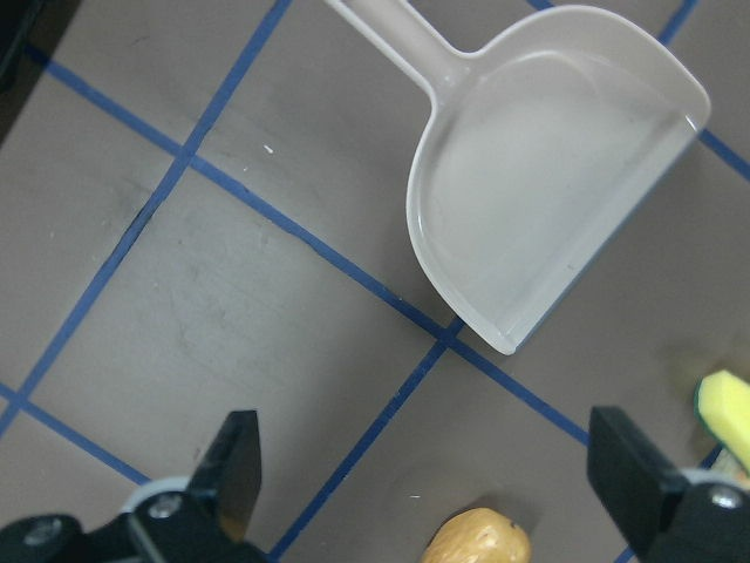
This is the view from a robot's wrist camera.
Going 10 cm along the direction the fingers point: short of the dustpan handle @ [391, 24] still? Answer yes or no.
Yes.
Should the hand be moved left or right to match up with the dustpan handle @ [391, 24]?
left
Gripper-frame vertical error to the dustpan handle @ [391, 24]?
Up by 15.6 cm.
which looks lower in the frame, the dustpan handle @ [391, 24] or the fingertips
The fingertips.
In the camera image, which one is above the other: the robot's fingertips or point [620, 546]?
The robot's fingertips.
